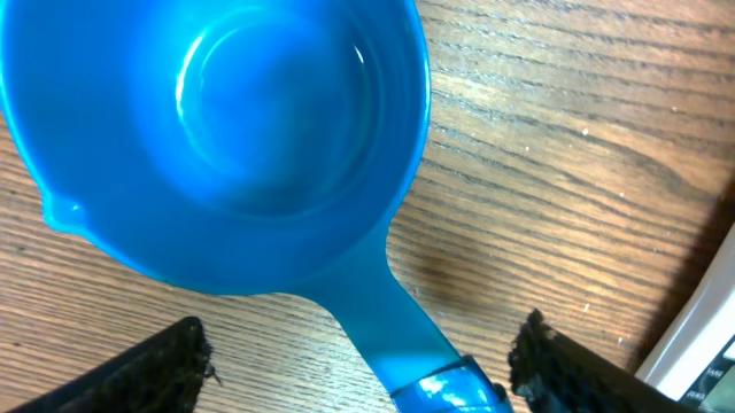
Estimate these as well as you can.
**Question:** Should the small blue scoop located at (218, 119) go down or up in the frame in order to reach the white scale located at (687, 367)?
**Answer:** Down.

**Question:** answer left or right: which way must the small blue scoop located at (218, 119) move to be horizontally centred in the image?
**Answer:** Right.

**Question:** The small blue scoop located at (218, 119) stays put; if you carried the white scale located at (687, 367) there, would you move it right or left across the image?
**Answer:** Left.

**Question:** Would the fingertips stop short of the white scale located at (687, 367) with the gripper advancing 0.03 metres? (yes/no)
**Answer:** No.

